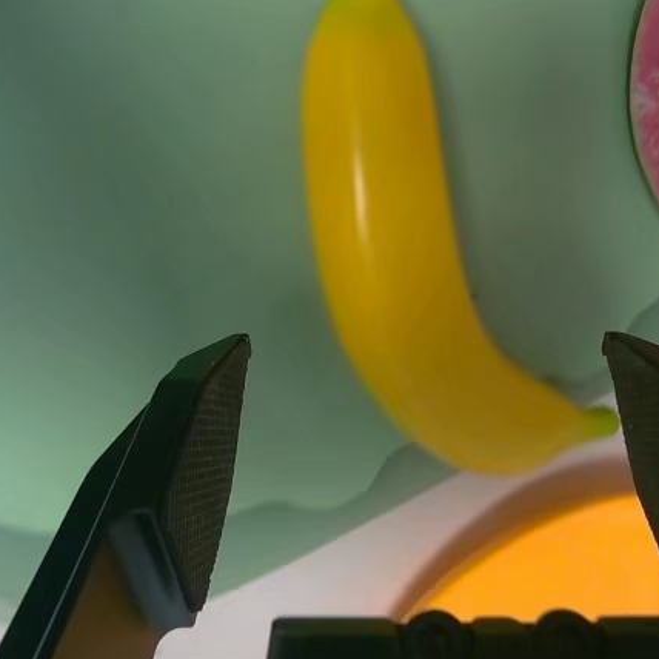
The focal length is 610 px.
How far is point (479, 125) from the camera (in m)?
0.165
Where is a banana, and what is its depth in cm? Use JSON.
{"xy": [396, 259], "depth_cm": 15.4}
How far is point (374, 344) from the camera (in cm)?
15.8
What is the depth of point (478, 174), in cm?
16.9
